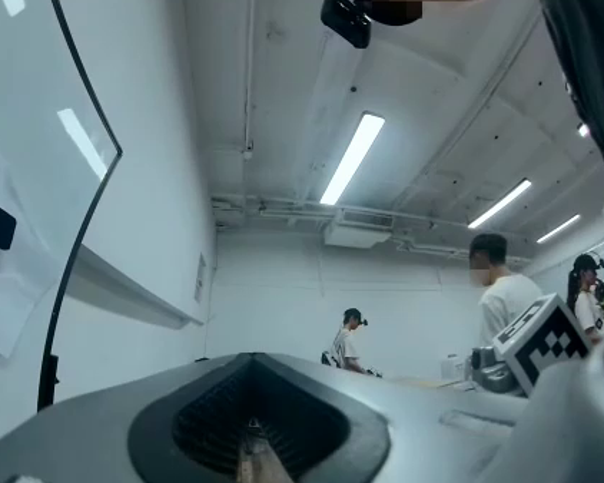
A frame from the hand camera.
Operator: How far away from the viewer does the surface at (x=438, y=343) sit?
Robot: Close to 3.759 m.
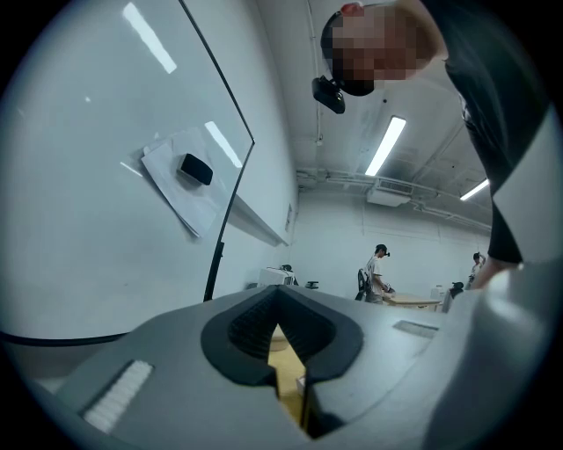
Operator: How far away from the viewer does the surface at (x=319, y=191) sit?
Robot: Close to 3.666 m.
